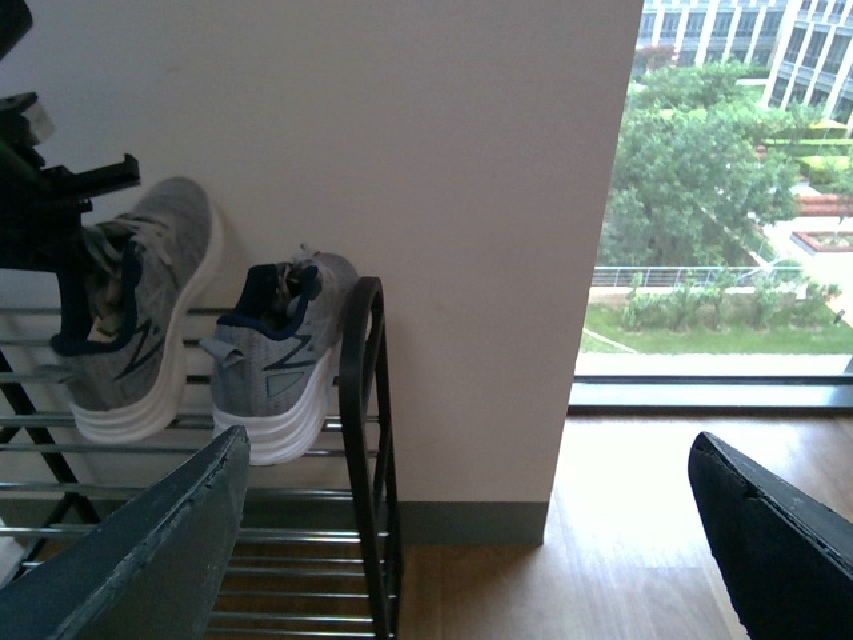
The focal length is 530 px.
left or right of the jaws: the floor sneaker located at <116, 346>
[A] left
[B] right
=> [A] left
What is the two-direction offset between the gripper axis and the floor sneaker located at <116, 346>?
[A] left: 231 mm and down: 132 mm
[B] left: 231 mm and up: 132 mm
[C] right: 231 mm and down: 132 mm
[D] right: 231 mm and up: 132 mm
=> [A] left: 231 mm and down: 132 mm
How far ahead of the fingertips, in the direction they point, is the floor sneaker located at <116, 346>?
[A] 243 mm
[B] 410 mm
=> [A] 243 mm
